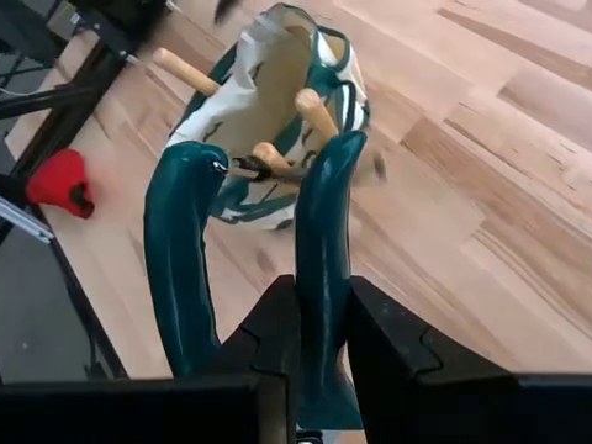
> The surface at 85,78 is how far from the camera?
approx. 0.666 meters
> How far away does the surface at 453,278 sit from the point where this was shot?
approx. 0.376 meters
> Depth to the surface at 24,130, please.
approx. 0.761 meters
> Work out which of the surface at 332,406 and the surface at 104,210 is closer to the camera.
the surface at 332,406
